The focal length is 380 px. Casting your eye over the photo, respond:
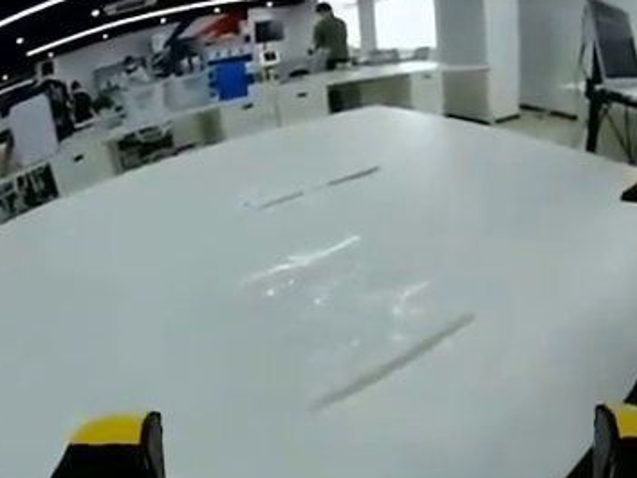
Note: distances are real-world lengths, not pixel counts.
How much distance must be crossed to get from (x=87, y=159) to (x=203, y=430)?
2.24 meters

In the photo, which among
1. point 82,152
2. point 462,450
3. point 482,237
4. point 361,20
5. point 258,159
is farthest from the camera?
point 361,20

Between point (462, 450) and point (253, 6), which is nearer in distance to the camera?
point (462, 450)

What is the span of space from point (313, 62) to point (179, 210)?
3733mm

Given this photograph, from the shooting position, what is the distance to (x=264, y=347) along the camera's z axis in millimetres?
349

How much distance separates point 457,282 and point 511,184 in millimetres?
310

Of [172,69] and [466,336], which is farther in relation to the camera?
[172,69]

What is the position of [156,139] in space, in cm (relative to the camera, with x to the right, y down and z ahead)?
(-192.0, -113.5, 409.2)

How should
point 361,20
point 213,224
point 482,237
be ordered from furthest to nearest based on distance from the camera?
point 361,20
point 213,224
point 482,237

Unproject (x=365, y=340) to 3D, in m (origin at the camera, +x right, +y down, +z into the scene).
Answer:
(0.041, 0.092, 0.339)

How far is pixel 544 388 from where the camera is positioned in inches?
9.77

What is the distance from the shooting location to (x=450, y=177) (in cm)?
65.9

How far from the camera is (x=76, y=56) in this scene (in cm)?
482.6

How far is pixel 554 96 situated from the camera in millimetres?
3872

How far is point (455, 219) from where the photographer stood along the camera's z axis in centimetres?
51.7

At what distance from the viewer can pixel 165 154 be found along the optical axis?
13.681 ft

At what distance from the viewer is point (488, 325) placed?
32.6cm

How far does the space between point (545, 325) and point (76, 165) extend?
2401 mm

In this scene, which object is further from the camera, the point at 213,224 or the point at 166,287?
the point at 213,224

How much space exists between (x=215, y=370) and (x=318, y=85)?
2584 mm

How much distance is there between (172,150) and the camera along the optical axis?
4.20 meters

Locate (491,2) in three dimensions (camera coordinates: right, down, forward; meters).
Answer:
(1.791, -2.610, 3.290)

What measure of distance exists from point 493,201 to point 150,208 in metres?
0.65
